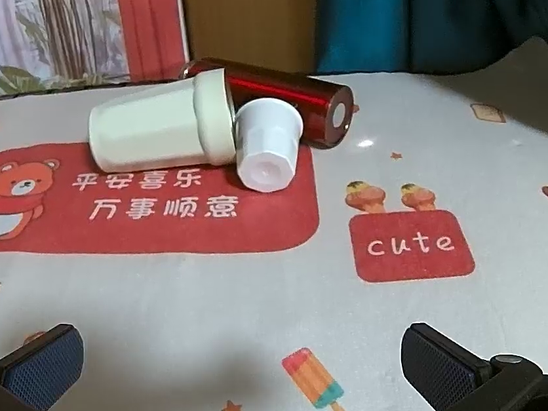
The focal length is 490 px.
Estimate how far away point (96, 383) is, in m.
0.292
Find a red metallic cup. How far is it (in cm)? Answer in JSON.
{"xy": [298, 98], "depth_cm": 45.3}
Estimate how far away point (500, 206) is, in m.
0.387
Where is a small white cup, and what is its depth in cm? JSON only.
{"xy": [269, 143], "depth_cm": 40.4}
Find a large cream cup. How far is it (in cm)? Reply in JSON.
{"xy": [162, 128], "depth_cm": 42.2}
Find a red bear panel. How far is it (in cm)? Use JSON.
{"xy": [135, 206], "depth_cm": 43.1}
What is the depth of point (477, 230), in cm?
36.8
